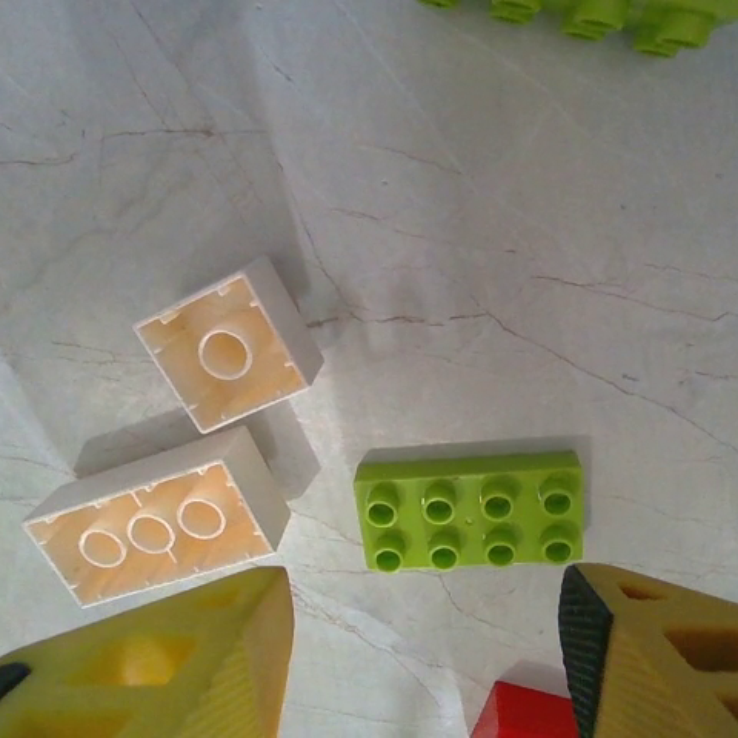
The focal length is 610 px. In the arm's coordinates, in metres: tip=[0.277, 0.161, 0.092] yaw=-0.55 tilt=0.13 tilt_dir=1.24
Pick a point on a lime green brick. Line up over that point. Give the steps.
Lime green brick: pixel (471, 509)
Where the gripper would land: (432, 402)
Gap right in the image ≈ 0.011 m
Gap up in the image ≈ -0.030 m
Image right, in the arm's axes = (cos(yaw), sin(yaw)) = (cos(-0.55), sin(-0.55)) = (0.853, -0.523)
Image up, in the arm's axes = (-sin(yaw), cos(yaw)) = (0.523, 0.853)
Move = gap right × image right + gap up × image up = 0.011 × (0.853, -0.523) + (-0.030) × (0.523, 0.853) = (-0.006, -0.031) m
New position = tip + move = (0.277, 0.161) + (-0.006, -0.031) = (0.271, 0.130) m
Length of the move = √((-0.006)² + (-0.031)²) = 0.032 m
Lined up already (within 0.02 m)? 0.032 ≥ 0.02, so no
